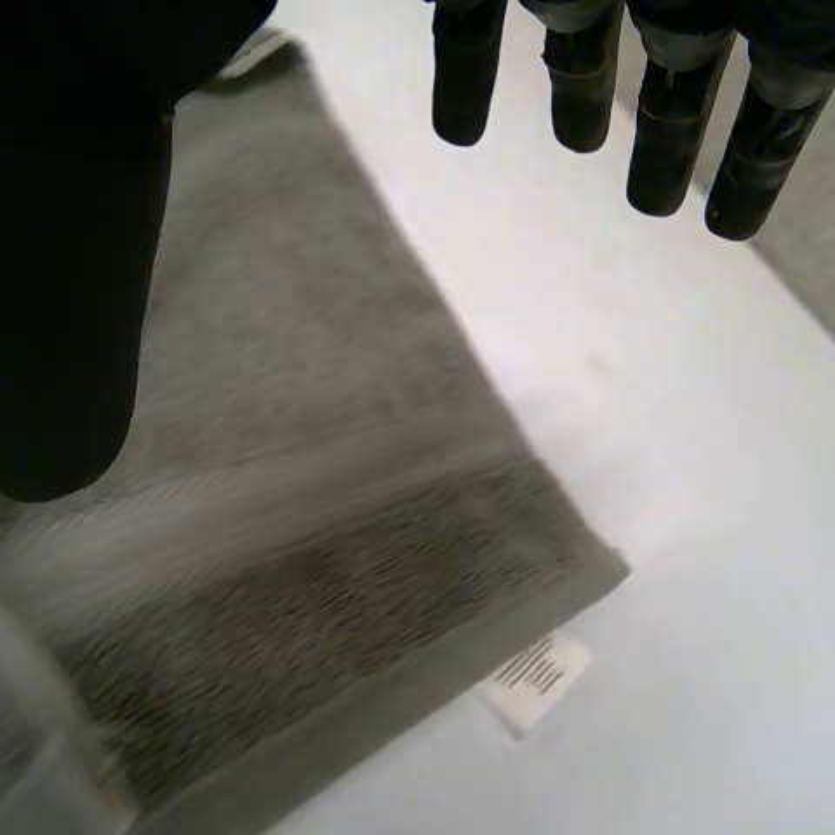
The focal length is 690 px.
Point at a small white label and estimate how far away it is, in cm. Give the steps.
Pixel: (527, 686)
Opposite edges: (515, 656), (557, 698)
Size in pixels = sqrt((557 - 515)^2 + (698 - 656)^2) = 59 px
True size: about 2.2 cm
Depth = focal length * true size / size in pixels = 690 * 2.2 / 59 = 25.7 cm
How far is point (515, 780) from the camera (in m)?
0.233
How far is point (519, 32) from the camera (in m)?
0.695
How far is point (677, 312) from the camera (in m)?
0.487
